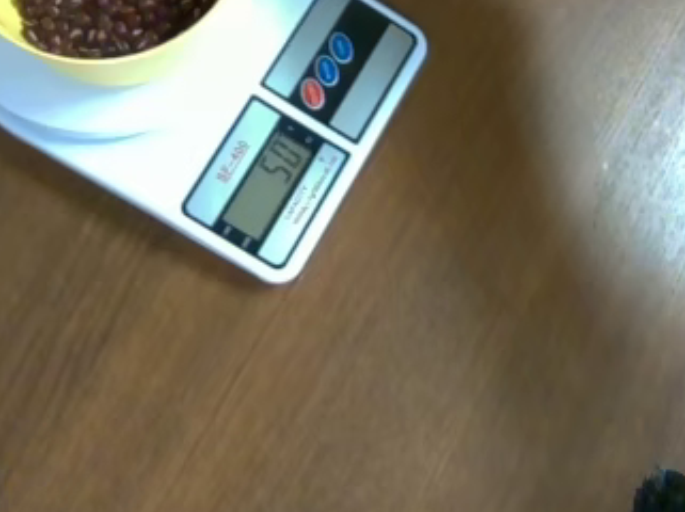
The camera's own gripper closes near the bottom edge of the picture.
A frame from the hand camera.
Taken left-right from the claw, the display is located 2.2 centimetres to the left.
To center on the white scale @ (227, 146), the arm must translate left.
